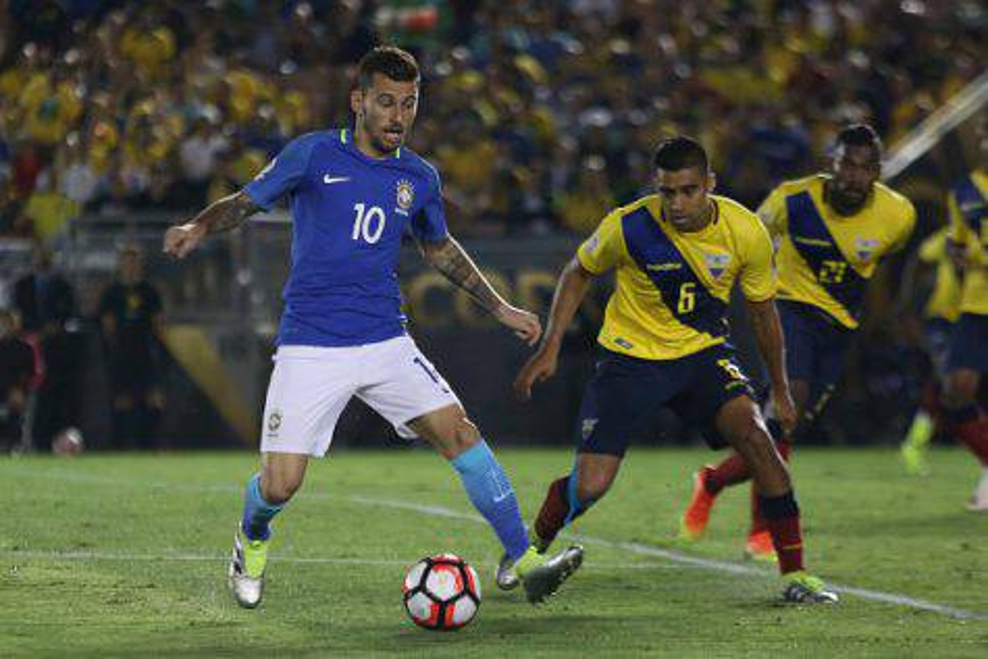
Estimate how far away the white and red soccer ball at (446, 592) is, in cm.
1690.6
